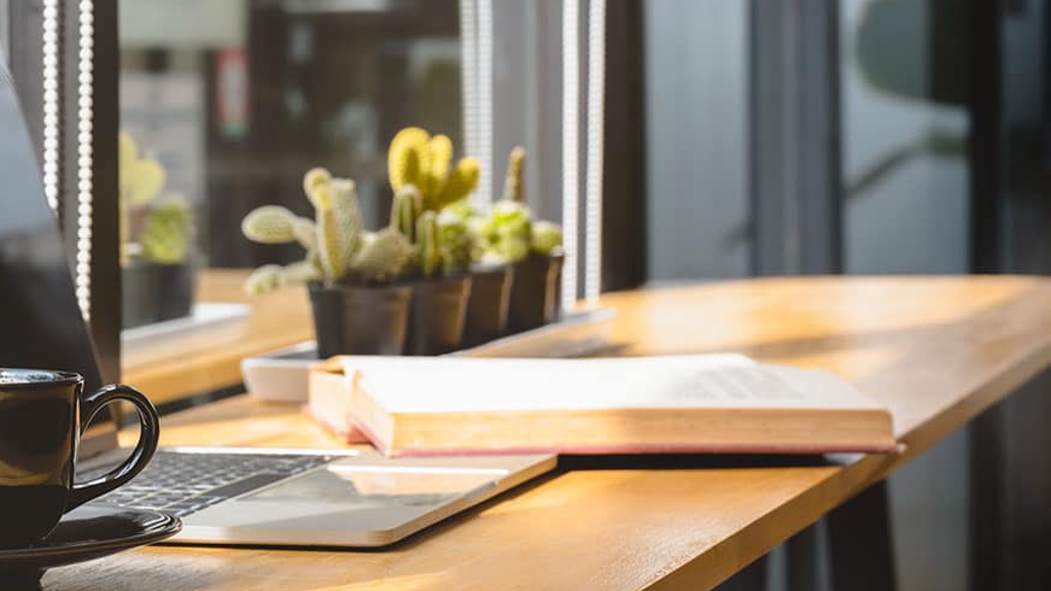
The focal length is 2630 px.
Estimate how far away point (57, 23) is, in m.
1.31
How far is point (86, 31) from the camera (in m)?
1.32
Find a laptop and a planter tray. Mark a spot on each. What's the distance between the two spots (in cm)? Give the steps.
Laptop: pixel (1, 281), depth ≈ 112.9 cm
Planter tray: pixel (536, 341), depth ≈ 156.0 cm
Difference across the image ≈ 27.2 cm
Depth difference = 156.0 - 112.9 = 43.1 cm
Distance = sqrt(difference across the image^2 + depth difference^2) = sqrt(27.2^2 + 43.1^2) = 51.0 cm
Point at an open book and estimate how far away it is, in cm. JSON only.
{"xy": [603, 405], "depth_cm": 116.8}
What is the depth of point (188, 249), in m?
1.52
